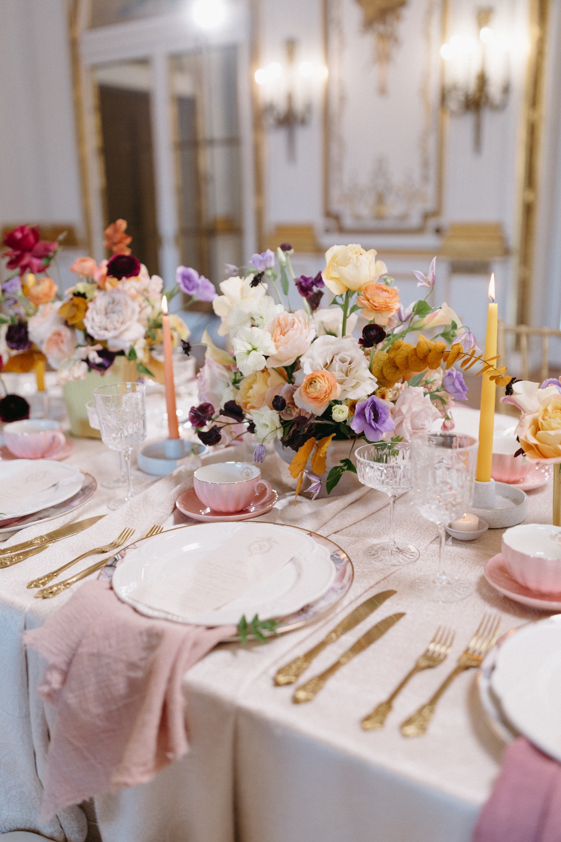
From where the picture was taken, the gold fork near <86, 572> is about one hundred thirty-five centimetres away.
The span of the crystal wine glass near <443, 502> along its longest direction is twenty-one centimetres.
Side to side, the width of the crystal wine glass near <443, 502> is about seven centimetres.
